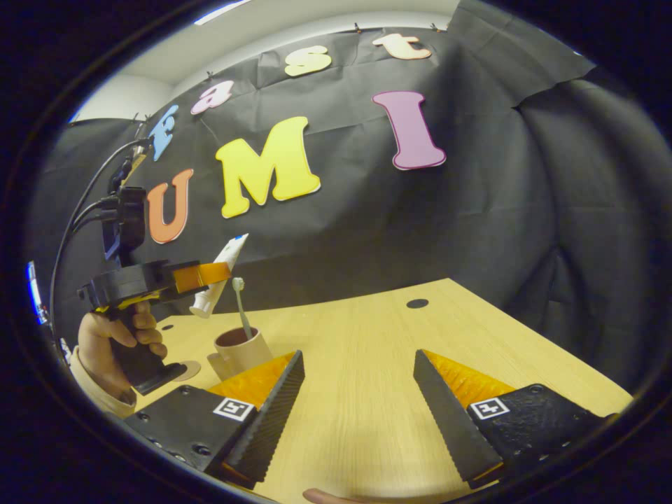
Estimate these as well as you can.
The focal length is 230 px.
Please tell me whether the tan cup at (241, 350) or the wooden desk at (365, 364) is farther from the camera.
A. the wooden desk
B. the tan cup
A
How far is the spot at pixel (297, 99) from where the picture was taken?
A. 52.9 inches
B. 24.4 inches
B
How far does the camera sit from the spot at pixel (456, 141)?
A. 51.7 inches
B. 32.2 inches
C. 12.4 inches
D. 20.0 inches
D
